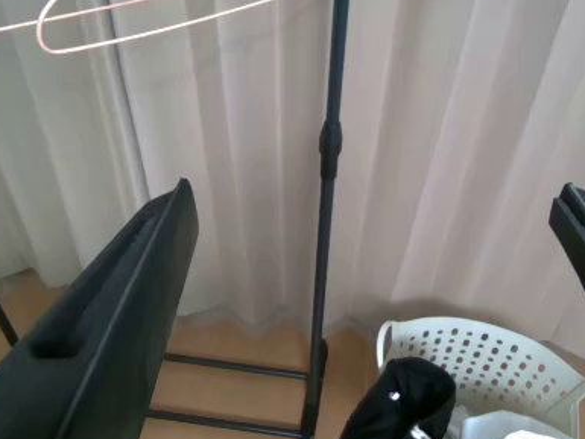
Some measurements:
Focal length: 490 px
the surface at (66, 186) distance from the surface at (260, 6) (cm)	62.6
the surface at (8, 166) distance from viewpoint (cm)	120.3
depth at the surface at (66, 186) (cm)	119.1
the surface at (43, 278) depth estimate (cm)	149.2
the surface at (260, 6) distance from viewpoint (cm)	89.4
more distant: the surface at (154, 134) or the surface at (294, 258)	surface at (294, 258)
